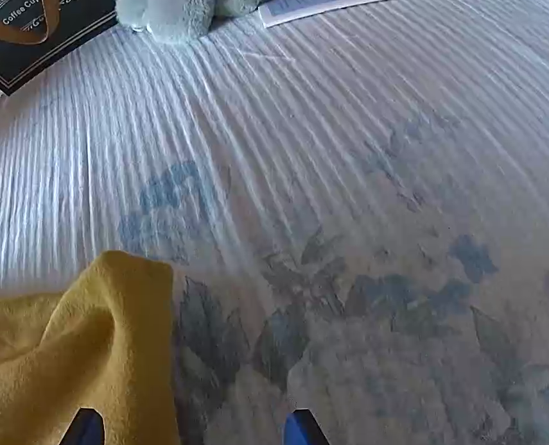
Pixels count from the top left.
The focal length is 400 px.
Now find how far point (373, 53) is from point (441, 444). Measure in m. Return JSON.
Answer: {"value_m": 0.222}
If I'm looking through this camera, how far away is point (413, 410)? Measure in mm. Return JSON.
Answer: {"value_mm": 130}
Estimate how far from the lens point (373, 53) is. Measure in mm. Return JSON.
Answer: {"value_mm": 237}
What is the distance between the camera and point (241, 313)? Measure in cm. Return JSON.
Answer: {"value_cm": 17.1}
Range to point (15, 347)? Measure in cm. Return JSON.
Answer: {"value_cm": 17.9}
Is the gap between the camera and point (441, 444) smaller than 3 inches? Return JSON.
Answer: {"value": false}
